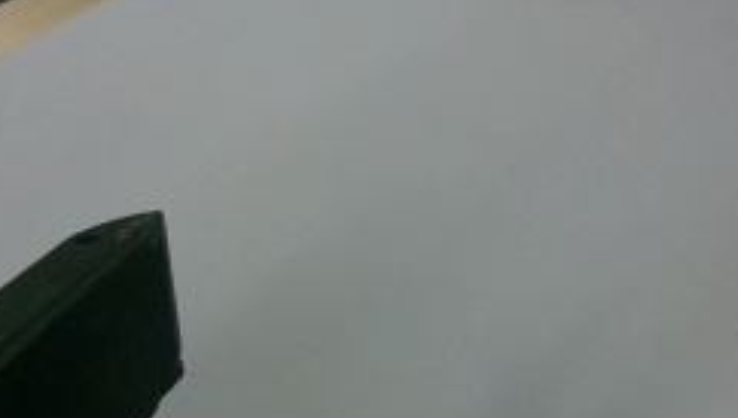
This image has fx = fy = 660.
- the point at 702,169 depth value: 244 mm
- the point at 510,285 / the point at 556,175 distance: 55 mm
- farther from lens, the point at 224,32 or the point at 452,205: the point at 224,32
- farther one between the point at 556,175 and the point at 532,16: the point at 532,16
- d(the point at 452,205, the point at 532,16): 130 mm
